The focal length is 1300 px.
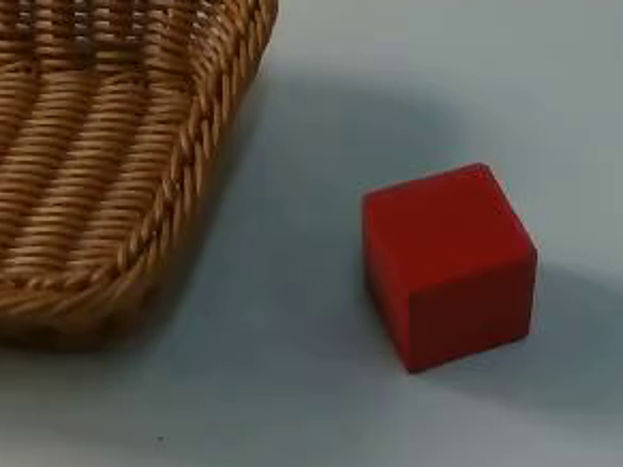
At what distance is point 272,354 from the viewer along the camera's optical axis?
0.487m

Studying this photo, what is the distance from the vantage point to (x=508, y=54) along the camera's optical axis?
0.592m

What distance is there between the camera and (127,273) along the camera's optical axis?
1.496 ft

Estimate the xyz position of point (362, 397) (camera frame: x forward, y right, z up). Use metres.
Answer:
(0.471, 0.019, -0.060)

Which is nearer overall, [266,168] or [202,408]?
[202,408]

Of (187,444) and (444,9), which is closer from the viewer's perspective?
(187,444)

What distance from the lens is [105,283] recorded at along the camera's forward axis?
453 millimetres

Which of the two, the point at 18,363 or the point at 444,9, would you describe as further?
the point at 444,9

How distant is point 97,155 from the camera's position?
0.549 m

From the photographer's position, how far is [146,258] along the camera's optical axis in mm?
460

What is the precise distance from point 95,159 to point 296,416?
0.495 feet

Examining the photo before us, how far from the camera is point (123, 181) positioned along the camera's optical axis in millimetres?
539

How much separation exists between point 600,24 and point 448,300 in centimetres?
21.2

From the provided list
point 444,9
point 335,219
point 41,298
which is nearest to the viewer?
point 41,298

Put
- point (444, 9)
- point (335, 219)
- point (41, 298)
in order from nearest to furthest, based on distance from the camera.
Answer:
point (41, 298)
point (335, 219)
point (444, 9)

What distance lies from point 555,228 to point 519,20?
0.431ft

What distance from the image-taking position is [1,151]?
0.555 m

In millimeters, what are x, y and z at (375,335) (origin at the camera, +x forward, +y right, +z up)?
(490, 24, -38)

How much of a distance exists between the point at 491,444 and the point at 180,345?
0.123 metres

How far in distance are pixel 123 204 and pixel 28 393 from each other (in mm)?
88

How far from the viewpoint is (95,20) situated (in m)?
0.573

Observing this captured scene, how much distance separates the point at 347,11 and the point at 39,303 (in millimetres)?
239

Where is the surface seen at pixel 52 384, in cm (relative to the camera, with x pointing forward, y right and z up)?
(48.5, -9.5, -5.6)
